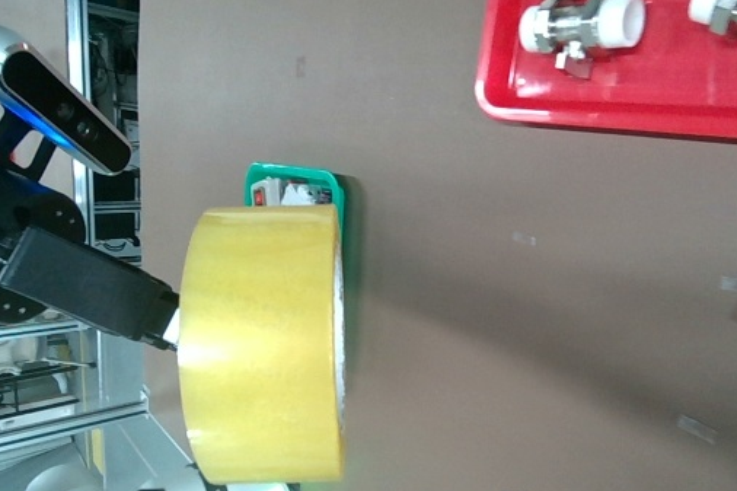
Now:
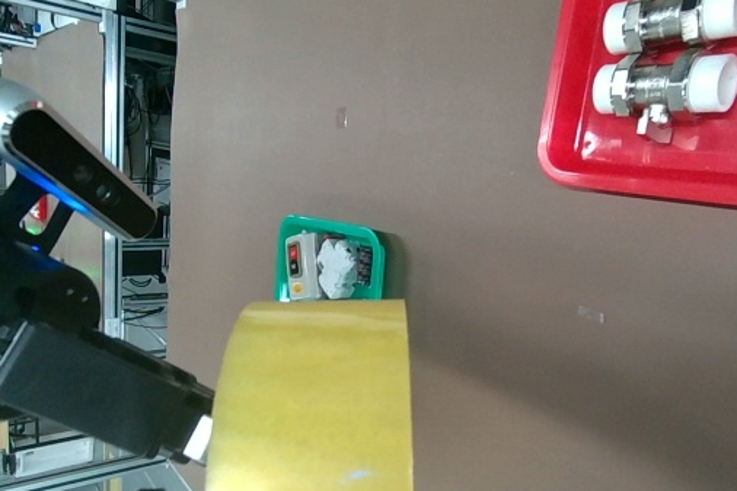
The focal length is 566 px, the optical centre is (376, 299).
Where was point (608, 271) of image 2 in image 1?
[538, 199]
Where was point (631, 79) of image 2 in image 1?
[552, 18]
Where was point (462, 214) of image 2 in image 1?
[412, 154]
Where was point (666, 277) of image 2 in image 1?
[586, 201]
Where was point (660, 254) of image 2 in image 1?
[582, 180]
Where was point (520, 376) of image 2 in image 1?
[465, 301]
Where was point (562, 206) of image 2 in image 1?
[499, 141]
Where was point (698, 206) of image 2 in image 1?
[612, 134]
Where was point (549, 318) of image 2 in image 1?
[489, 245]
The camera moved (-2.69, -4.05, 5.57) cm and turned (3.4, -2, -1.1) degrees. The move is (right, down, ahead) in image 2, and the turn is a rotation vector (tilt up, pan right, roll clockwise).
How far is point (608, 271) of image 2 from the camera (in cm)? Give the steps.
Match in image 1: (538, 199)
Lens distortion: small
Without the rotation = (538, 199) rotated by (-3.4, 2, 1.1) degrees = (560, 236)
Disparity in x = 560 - 608 = -48 px
Pixels from centre = 560 - 376 = 184 px
Depth = (focal length × move right - pixels from centre × move ahead) / disparity = (566 × (-2.69) - 184 × 5.57) / (-48) = (-1522.54 - 1024.88) / (-48) = -2547.42 / (-48) = 53.1 cm
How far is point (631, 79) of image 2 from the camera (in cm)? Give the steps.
Match in image 1: (552, 18)
Lens distortion: small
Without the rotation = (552, 18) rotated by (-3.4, 2, 1.1) degrees = (574, 59)
Disparity in x = 574 - 631 = -57 px
Pixels from centre = 574 - 376 = 198 px
Depth = (focal length × move right - pixels from centre × move ahead) / disparity = (566 × (-2.69) - 198 × 5.57) / (-57) = (-1522.54 - 1102.86) / (-57) = -2625.4 / (-57) = 46.1 cm
